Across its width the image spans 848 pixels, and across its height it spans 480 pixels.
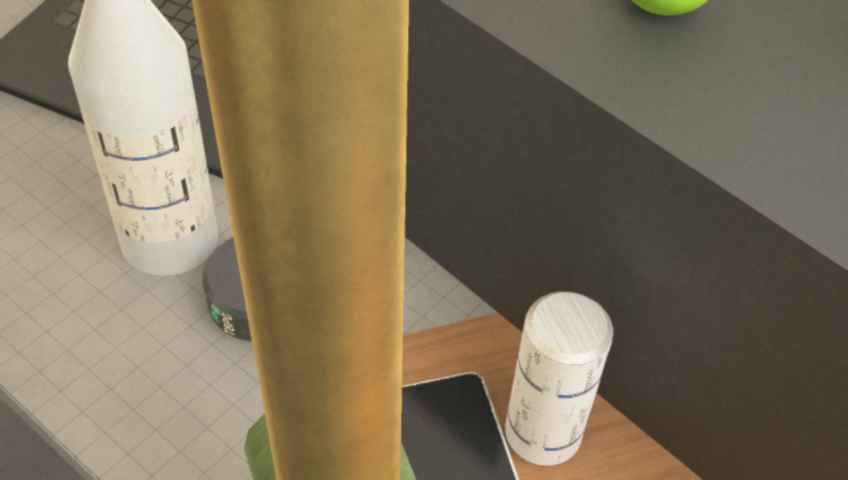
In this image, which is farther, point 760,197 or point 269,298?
point 760,197

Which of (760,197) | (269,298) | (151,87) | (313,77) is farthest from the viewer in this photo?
(151,87)

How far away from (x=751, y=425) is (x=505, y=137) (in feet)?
0.77

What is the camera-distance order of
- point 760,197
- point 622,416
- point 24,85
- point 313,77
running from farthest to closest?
point 24,85 → point 622,416 → point 760,197 → point 313,77

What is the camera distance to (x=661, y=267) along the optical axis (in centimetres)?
63.4

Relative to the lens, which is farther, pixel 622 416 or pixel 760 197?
pixel 622 416

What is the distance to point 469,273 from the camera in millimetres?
807

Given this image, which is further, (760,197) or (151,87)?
(151,87)

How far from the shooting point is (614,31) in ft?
2.10

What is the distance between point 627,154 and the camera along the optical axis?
0.60m

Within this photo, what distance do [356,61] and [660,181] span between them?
1.091 feet

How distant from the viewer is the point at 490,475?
712 mm

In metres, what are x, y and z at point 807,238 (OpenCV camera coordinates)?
(0.194, -0.001, 0.540)

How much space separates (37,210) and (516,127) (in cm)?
41.8

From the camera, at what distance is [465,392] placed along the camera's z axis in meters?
0.75

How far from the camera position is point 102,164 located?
2.426ft

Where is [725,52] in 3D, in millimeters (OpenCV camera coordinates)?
(178, -111, 631)

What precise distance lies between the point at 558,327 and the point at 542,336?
0.01m

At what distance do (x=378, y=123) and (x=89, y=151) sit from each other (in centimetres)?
63.8

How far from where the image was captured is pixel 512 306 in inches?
30.98

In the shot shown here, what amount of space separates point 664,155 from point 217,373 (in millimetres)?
364

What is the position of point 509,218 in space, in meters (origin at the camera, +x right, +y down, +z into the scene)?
(0.058, -0.015, 0.726)

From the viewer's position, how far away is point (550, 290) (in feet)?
2.42
